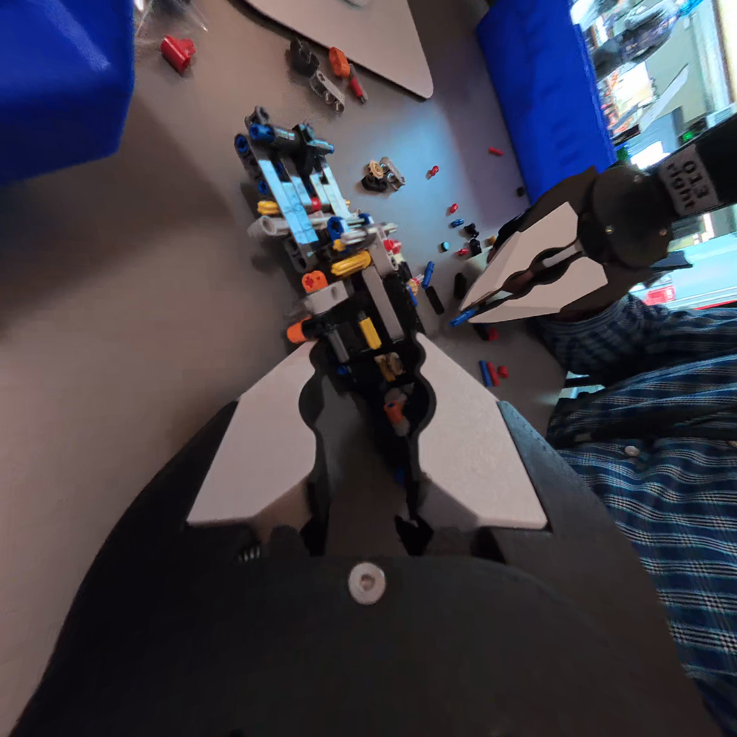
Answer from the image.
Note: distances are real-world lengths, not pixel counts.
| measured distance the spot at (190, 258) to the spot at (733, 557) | 14.9 in. |
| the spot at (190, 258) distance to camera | 4.8 in. |
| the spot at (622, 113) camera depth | 140.3 in. |
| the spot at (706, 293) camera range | 147.2 in. |
